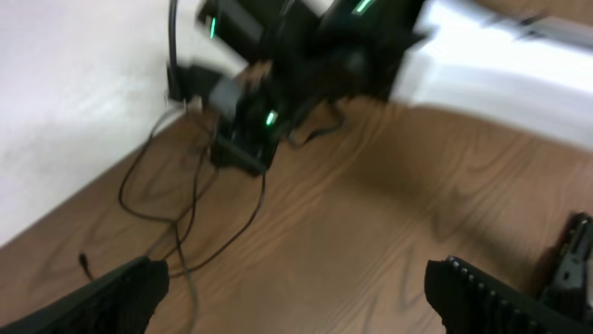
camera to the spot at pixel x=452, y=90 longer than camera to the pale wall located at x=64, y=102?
nope
